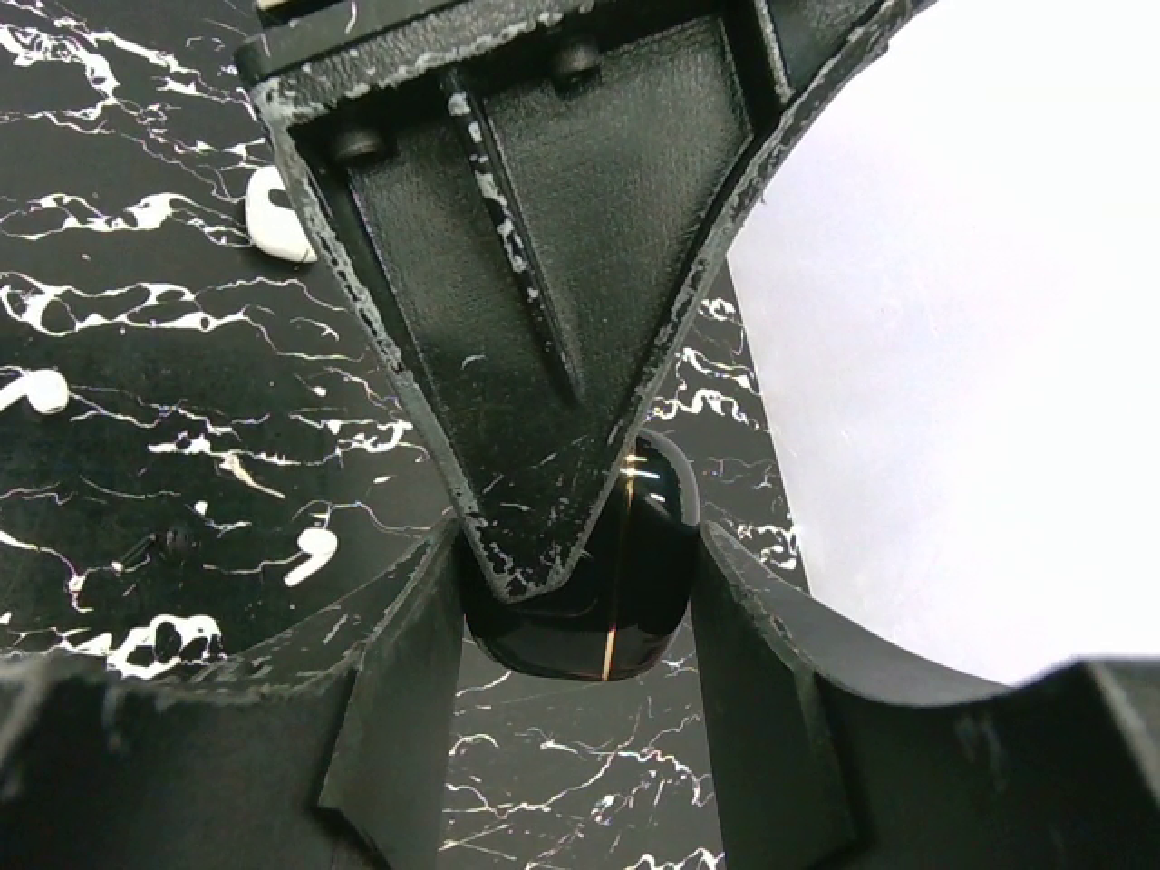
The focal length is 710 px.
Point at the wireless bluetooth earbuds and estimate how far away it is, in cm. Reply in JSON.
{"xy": [312, 553], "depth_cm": 36.2}
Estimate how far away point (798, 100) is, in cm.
8.9
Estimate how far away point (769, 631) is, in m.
0.086
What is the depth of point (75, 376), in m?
0.316
